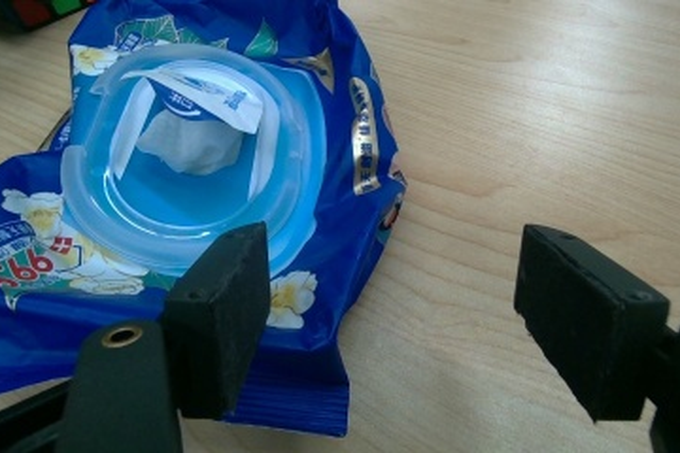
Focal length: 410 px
Operator: Is the white wipe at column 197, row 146 narrow enough for the robot's fingers, which open to 30mm? True or false?
Robot: True.
Operator: In camera terms, the target is the white wipe at column 197, row 146: what left/right, up/down and forward/back move should the wipes pack at column 225, row 134 make to get there? Roughly is fine.
Robot: Left 9mm, down 5mm, back 3mm.
